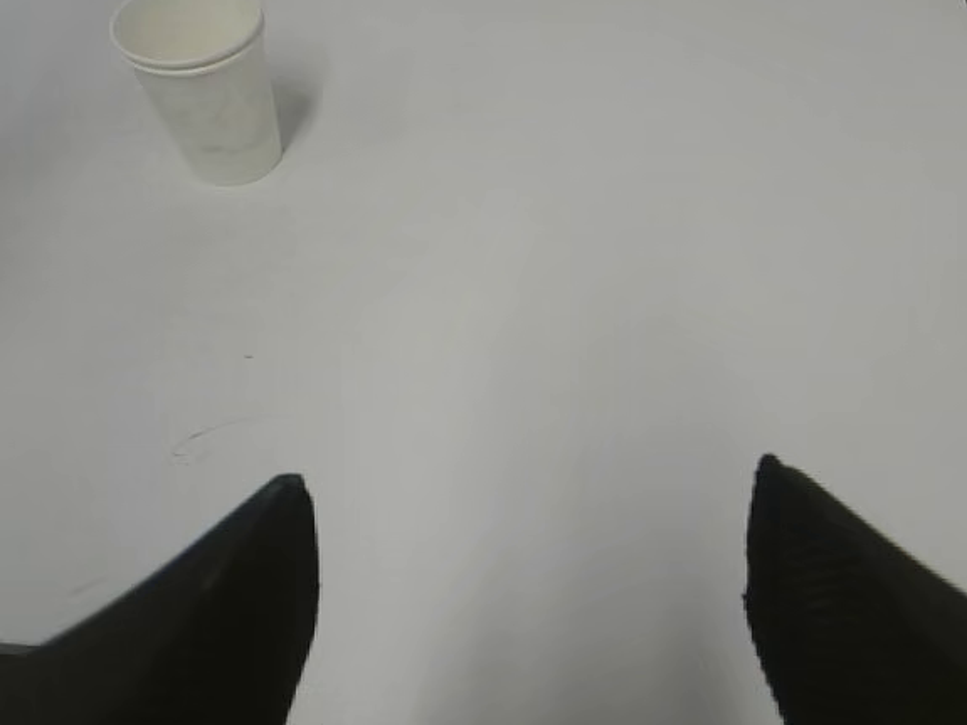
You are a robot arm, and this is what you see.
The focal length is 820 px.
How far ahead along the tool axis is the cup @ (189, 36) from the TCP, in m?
I'd say 0.381 meters.
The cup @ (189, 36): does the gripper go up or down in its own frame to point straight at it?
Go up.
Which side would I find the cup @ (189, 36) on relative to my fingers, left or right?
Pretty sure it's left.
